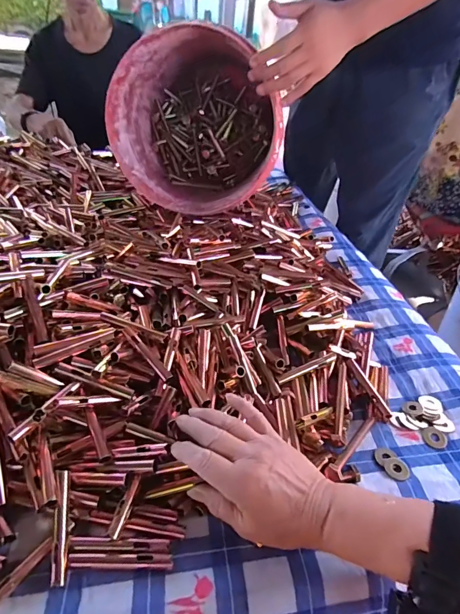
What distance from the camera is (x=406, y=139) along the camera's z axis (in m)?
0.776

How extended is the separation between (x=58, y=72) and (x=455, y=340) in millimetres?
1505

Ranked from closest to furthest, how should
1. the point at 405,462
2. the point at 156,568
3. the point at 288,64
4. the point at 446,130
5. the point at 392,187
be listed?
the point at 156,568
the point at 405,462
the point at 288,64
the point at 392,187
the point at 446,130

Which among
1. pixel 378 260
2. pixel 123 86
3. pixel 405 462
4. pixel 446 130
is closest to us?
pixel 405 462

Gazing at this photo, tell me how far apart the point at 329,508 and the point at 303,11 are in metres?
0.614

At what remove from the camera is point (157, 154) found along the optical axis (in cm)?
82.2

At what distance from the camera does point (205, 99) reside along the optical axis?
31.19 inches

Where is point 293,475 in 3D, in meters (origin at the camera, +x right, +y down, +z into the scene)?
(0.054, 0.143, 0.329)

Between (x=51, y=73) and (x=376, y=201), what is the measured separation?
1053 mm

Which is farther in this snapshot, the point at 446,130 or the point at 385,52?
the point at 446,130

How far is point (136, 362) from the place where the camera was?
1.441 feet

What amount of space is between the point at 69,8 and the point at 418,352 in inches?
50.25

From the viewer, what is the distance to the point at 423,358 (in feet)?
1.747

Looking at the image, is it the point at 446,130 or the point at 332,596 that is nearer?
the point at 332,596

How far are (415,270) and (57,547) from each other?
1632 mm

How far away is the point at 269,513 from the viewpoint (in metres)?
0.310

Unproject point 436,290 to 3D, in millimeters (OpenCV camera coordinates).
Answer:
(839, -67, 1580)

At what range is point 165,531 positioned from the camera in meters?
0.336

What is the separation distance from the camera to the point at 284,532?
0.310 m

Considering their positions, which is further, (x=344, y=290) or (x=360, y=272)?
(x=360, y=272)

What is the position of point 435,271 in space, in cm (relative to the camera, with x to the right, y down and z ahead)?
(90.6, -15.8, 170.9)

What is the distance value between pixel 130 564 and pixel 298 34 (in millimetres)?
665

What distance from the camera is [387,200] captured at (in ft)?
2.808
